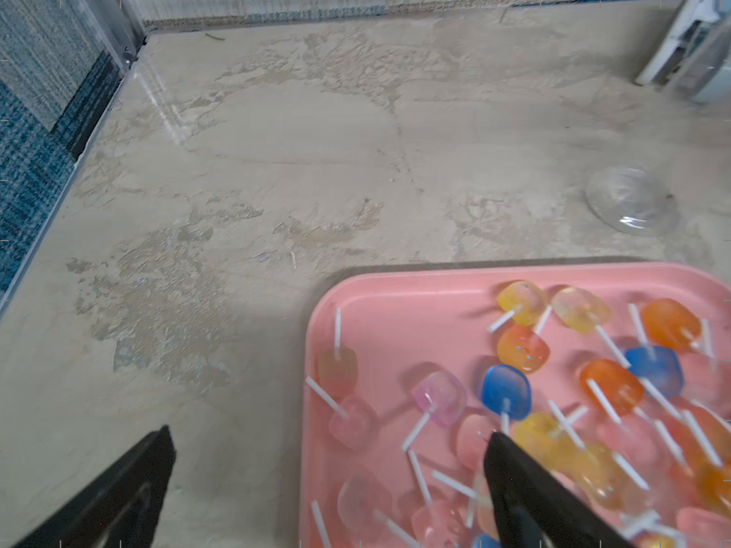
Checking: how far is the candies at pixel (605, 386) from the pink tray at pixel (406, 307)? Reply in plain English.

Best guess: 9.3 centimetres.

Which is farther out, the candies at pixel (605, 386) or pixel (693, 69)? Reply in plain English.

The more distant is pixel (693, 69).

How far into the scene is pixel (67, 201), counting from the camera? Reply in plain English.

Somewhere near 22.3 centimetres.

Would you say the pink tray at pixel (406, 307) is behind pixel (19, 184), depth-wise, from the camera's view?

No

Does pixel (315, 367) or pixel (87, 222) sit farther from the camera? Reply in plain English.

Pixel (87, 222).

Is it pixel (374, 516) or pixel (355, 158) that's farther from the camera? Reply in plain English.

The farther one is pixel (355, 158).

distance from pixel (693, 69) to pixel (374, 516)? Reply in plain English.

Straight line: 33.6 centimetres.

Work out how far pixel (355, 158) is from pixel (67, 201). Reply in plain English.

Roughly 22.4 centimetres.

